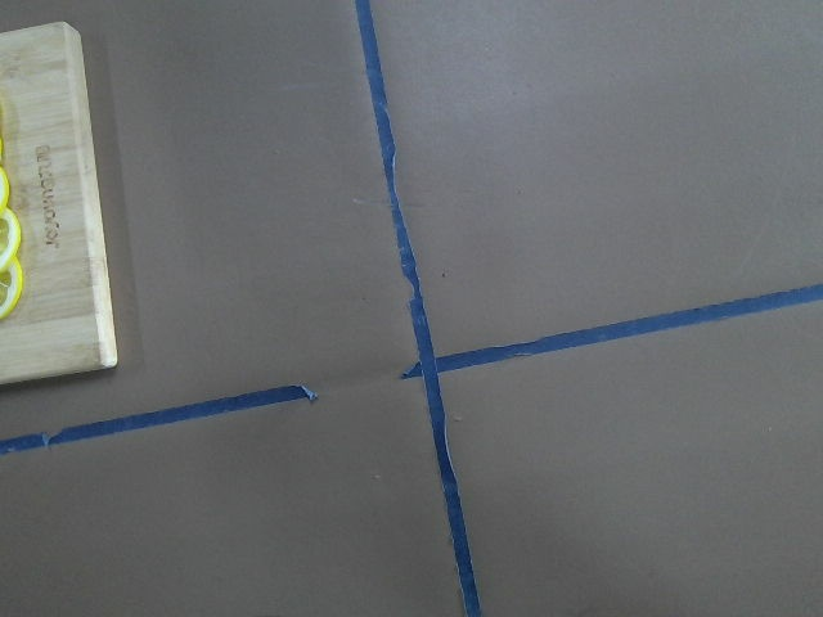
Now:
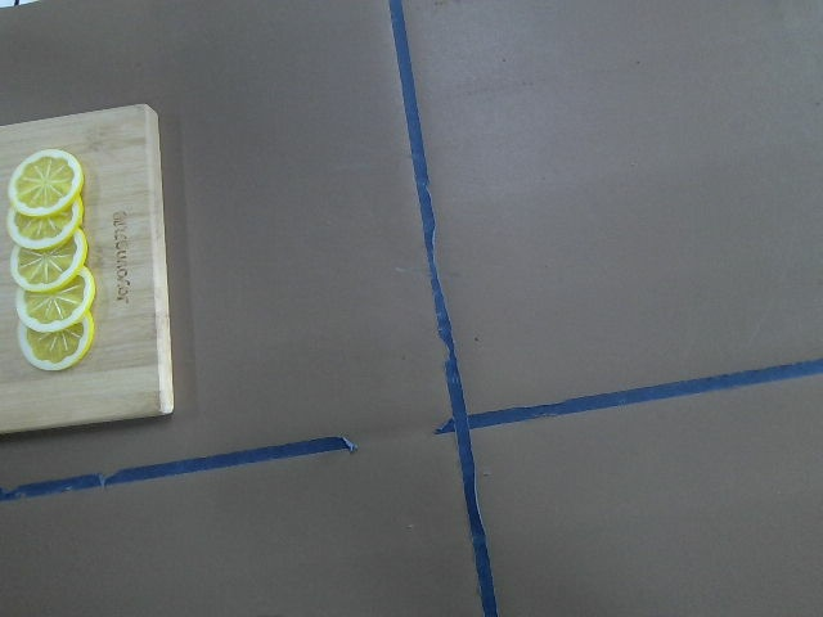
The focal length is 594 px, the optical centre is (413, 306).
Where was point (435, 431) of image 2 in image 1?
[401, 375]
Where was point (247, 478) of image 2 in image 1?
[201, 433]
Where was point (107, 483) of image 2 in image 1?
[52, 443]
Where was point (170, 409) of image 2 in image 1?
[113, 361]
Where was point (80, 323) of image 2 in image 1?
[7, 271]
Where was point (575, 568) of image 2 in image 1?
[552, 515]
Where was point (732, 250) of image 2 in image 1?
[723, 167]
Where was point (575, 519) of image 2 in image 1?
[552, 464]
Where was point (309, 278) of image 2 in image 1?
[258, 213]
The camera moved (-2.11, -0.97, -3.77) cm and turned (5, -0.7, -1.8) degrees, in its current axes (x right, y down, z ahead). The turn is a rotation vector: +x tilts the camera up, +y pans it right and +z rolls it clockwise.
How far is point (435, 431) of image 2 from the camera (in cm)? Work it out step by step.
Same point in image 1: (401, 375)
Lens distortion: small
With the camera's turn undone = (401, 375) rotated by (-5, 0.7, 1.8) degrees = (405, 428)
Shift in x = 405 − 435 = -30 px
Pixels from centre = 405 − 413 = -8 px
Depth = (focal length × move right − pixels from centre × move ahead) ÷ shift = (594 × (-2.11) − (-8) × (-3.77)) ÷ (-30) = (-1253.34 − 30.16) ÷ (-30) = -1283.5 ÷ (-30) = 42.8 cm
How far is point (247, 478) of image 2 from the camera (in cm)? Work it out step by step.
Same point in image 1: (201, 433)
Lens distortion: small
With the camera's turn undone = (201, 433) rotated by (-5, 0.7, 1.8) degrees = (200, 481)
Shift in x = 200 − 247 = -47 px
Pixels from centre = 200 − 413 = -213 px
Depth = (focal length × move right − pixels from centre × move ahead) ÷ shift = (594 × (-2.11) − (-213) × (-3.77)) ÷ (-47) = (-1253.34 − 803.01) ÷ (-47) = -2056.35 ÷ (-47) = 43.8 cm
